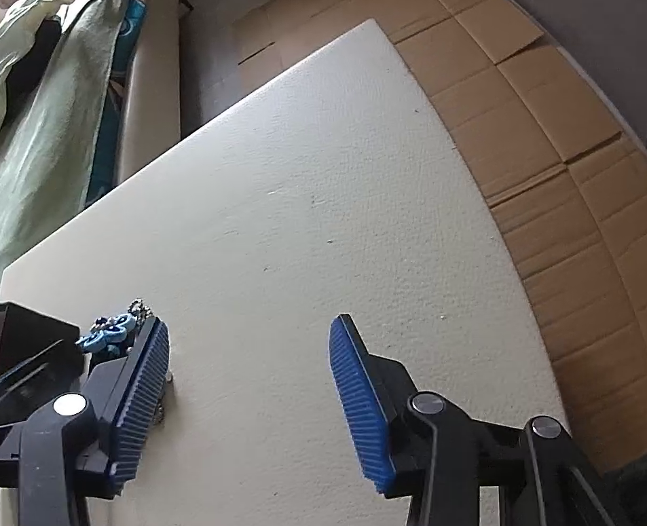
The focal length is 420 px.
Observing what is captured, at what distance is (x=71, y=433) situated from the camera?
64mm

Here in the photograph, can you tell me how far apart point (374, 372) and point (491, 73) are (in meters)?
0.77

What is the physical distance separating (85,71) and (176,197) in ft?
1.95

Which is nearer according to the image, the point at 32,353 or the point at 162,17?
the point at 32,353

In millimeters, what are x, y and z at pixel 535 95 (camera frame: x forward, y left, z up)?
(632, -390, 279)

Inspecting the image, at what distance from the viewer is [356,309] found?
0.17 meters

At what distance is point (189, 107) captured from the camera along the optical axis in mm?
1101

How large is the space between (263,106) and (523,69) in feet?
2.10

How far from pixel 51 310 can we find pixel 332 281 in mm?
246

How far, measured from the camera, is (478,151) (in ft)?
2.16

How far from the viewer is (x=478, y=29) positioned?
28.66 inches

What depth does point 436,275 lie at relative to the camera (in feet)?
0.53

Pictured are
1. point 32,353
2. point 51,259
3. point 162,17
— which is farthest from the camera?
point 162,17

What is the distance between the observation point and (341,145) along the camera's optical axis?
20.6 centimetres

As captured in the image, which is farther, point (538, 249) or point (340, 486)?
point (538, 249)

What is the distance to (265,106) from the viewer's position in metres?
0.24

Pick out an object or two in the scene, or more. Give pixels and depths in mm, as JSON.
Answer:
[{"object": "blue ornament", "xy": [110, 329], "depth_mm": 214}, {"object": "box", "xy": [22, 336], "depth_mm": 218}]

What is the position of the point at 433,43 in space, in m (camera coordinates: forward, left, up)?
(0.771, -0.249, 0.446)
